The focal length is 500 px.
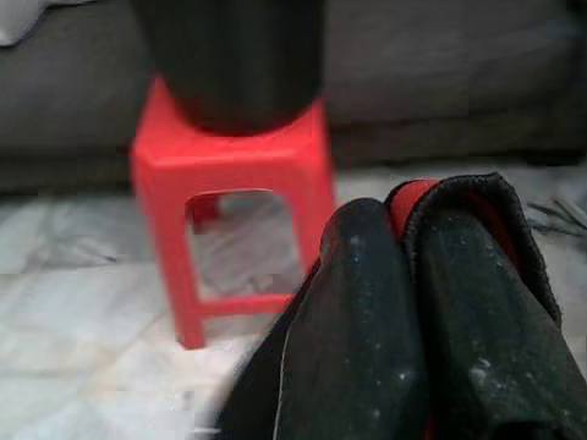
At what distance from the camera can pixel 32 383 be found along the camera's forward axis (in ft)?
2.984

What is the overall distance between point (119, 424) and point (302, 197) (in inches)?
20.22

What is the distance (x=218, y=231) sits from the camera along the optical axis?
1.117 m

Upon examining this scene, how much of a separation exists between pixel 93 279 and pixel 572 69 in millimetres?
1037

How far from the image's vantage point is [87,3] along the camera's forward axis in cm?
94.2

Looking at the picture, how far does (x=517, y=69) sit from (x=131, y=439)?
3.062 ft

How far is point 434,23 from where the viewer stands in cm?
85.0

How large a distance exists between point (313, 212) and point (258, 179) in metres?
0.094

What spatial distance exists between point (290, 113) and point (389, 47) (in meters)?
0.316

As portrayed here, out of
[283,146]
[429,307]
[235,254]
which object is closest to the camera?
[429,307]

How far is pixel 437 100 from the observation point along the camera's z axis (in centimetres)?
92.3

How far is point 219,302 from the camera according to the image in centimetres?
84.4

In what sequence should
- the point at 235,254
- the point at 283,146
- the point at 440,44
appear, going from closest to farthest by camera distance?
the point at 283,146 → the point at 440,44 → the point at 235,254

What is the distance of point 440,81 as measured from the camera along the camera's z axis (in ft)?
2.913

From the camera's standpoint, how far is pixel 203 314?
2.807 feet

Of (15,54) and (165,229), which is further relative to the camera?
(15,54)

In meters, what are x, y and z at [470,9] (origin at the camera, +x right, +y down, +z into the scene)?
(0.315, -0.377, 0.856)

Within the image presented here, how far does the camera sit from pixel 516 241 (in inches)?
3.05

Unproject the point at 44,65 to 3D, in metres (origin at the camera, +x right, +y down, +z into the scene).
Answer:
(-0.449, -0.280, 0.898)

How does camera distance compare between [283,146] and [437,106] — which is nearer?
[283,146]

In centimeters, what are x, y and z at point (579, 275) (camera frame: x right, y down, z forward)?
(56.0, 10.8, 94.6)

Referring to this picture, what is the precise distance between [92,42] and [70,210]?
0.458 metres

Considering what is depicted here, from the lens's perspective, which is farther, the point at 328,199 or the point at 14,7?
the point at 14,7
